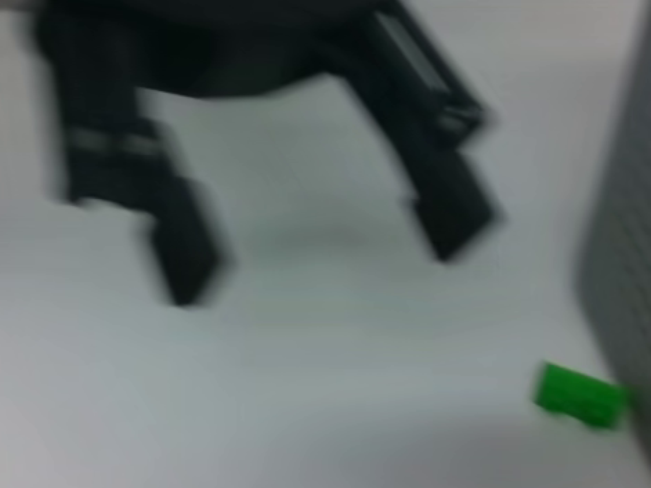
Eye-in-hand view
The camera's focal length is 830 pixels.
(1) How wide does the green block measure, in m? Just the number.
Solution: 0.017
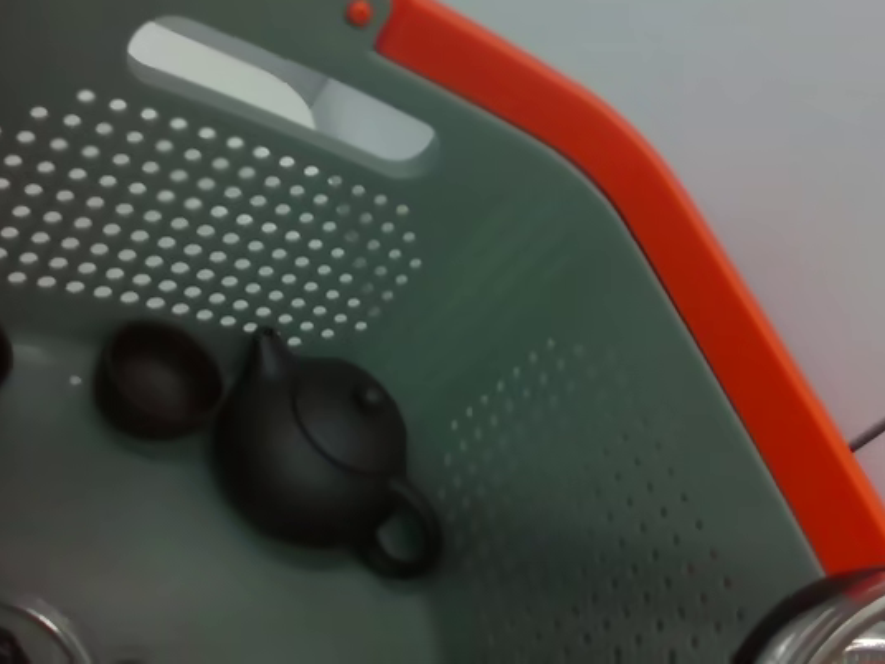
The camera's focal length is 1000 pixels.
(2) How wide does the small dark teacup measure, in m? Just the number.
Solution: 0.046
